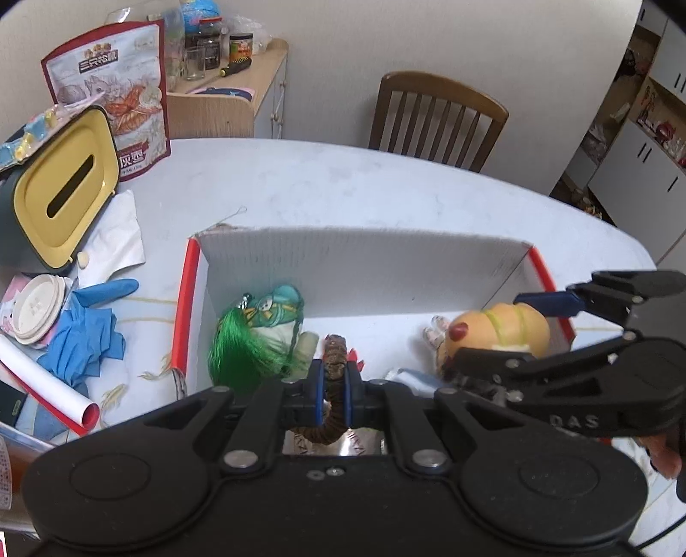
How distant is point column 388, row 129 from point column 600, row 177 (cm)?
approximately 229.0 centimeters

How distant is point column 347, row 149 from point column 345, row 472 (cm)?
approximately 49.9 centimeters

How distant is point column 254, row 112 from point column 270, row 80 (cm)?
approximately 22.3 centimeters

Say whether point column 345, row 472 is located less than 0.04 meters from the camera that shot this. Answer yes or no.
no

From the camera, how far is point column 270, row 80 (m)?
approximately 0.583 meters

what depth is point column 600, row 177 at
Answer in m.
approximately 1.889 meters

